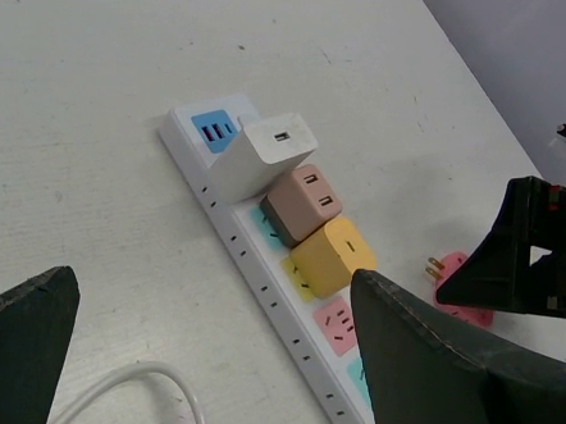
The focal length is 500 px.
Question: Please determine whether point <186, 132> is closer to the camera than point <446, 396>. Format: JSON
Answer: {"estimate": false}

Question: how much deeper in the frame is point <380, 19> than point <295, 352>
I need it in inches. A rough figure will do. Format: JSON
Answer: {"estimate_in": 13}

Question: Range to point <342, 245>, in inches? A rough figure will do. Format: JSON
Answer: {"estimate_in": 13}

